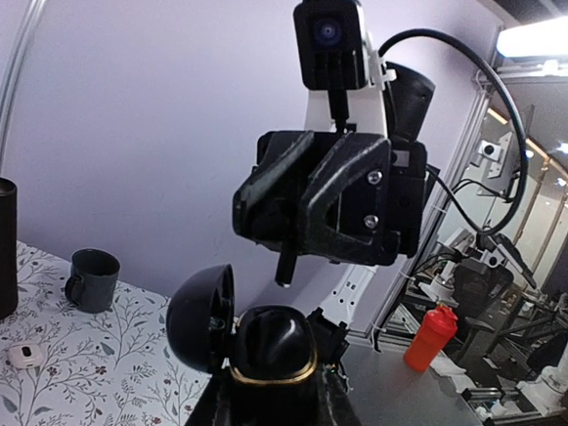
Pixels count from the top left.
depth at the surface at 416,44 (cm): 64
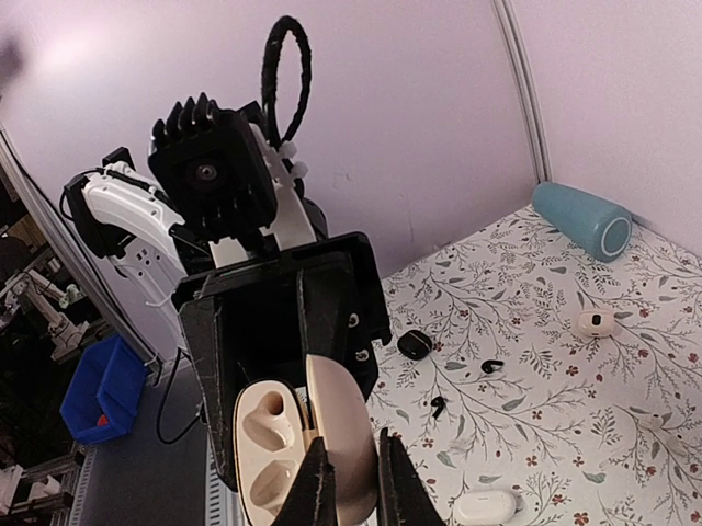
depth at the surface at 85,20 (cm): 46
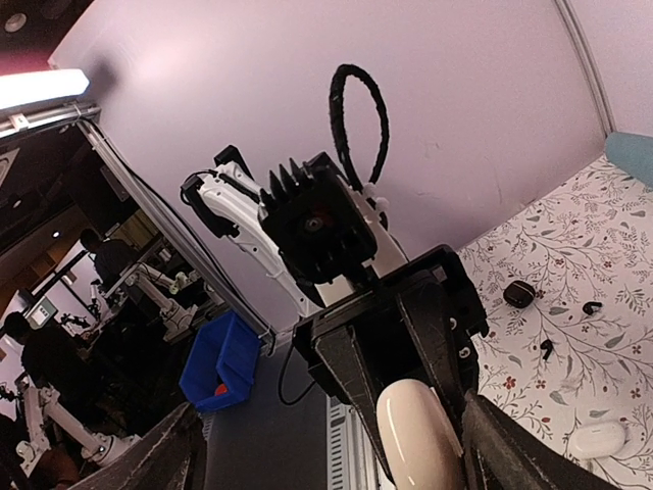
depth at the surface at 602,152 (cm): 67
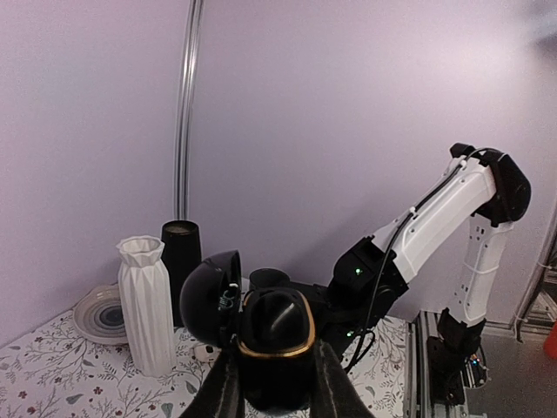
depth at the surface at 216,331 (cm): 9
